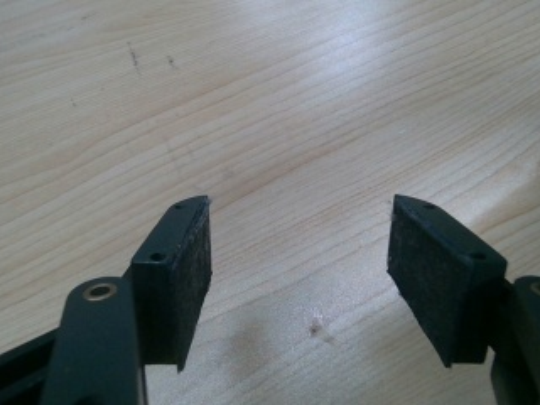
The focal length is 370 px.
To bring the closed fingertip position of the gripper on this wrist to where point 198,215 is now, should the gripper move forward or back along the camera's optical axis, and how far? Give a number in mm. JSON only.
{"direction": "back", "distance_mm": 20}

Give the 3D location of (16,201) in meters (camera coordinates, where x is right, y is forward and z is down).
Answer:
(-0.127, 0.179, 0.000)

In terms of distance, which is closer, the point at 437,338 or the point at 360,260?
the point at 437,338

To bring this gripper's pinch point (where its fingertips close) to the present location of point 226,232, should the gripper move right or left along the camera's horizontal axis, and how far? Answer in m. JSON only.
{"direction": "left", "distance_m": 0.026}

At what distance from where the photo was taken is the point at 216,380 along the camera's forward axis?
126 millimetres

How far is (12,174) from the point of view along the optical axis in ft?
0.622

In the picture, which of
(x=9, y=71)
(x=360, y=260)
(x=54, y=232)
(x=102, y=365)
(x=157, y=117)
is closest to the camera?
(x=102, y=365)

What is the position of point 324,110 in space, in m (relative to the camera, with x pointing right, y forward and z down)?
(0.028, 0.191, -0.048)

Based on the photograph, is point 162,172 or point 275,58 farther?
point 275,58

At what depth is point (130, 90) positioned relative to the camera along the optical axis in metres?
0.217

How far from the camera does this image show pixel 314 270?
0.473 ft

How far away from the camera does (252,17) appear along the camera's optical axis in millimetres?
245

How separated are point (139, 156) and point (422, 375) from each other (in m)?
0.157

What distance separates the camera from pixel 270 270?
0.479 feet

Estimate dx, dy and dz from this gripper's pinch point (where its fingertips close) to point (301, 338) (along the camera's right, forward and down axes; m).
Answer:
(0.003, 0.017, 0.041)

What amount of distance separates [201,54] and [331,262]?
0.517 feet

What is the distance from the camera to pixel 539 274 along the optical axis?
0.134 m

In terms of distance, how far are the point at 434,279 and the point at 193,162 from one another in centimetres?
13.0

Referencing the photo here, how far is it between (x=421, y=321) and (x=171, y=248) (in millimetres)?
61

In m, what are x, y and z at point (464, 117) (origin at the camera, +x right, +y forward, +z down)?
(0.094, 0.178, -0.041)

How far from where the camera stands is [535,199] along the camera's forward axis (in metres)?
0.150

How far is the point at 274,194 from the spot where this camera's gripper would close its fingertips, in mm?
53

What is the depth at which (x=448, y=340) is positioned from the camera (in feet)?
0.252

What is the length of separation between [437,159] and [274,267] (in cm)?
8.9

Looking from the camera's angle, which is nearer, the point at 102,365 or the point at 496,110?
the point at 102,365

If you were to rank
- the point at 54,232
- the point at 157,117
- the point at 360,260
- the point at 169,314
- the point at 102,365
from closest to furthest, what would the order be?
1. the point at 102,365
2. the point at 169,314
3. the point at 360,260
4. the point at 54,232
5. the point at 157,117

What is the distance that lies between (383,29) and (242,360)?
0.202 m
